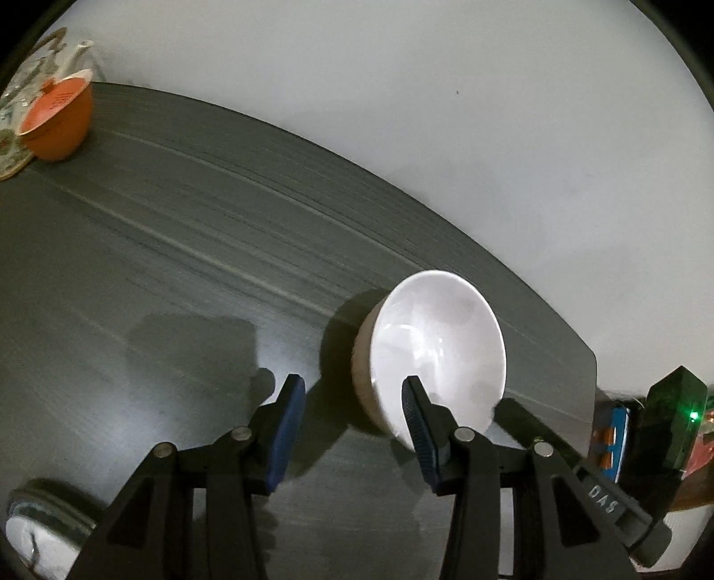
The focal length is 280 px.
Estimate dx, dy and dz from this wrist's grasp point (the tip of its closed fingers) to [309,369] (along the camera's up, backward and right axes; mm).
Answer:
(-8, -51, -29)

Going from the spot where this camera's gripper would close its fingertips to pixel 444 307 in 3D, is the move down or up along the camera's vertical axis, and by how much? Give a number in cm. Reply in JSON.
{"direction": "up", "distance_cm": 3.4}

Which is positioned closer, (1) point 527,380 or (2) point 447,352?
(2) point 447,352

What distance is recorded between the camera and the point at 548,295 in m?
0.347

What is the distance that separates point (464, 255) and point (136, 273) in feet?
0.978

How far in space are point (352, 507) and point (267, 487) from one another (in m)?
0.147

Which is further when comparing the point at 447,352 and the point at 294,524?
the point at 447,352

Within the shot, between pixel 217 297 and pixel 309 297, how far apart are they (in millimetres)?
64

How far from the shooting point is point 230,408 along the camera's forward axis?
153 millimetres

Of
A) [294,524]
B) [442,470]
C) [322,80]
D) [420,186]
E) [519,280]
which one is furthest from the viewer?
[519,280]

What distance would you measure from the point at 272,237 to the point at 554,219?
30.6cm

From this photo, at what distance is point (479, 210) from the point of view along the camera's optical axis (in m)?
0.281

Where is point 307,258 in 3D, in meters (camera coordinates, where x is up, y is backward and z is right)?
(0.035, -0.199, -0.033)

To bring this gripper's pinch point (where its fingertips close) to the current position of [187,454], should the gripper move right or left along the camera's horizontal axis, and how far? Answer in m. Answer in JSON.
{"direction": "left", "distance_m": 0.053}

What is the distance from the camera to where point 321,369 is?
0.606 feet

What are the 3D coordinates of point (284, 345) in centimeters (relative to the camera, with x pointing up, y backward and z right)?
(-2.6, -17.8, -4.5)

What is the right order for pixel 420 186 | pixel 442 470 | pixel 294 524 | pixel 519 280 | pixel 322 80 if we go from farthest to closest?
pixel 519 280 > pixel 420 186 > pixel 322 80 > pixel 294 524 > pixel 442 470

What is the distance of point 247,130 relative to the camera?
203mm

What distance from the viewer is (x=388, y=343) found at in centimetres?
20.1

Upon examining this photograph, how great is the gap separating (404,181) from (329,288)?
0.533ft

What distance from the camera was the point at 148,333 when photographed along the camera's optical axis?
0.141m

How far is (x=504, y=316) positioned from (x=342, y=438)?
225mm

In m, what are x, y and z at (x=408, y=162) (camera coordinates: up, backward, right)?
(0.149, -0.254, 0.057)

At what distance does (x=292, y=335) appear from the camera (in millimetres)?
182

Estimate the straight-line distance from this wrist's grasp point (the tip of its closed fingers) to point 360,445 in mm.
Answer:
84

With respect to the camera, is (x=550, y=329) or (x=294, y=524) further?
(x=550, y=329)

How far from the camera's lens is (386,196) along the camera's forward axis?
24.8cm
